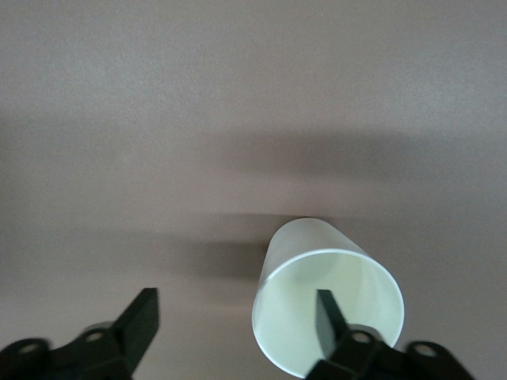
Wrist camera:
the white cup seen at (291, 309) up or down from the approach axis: down
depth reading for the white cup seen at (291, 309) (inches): 8.2
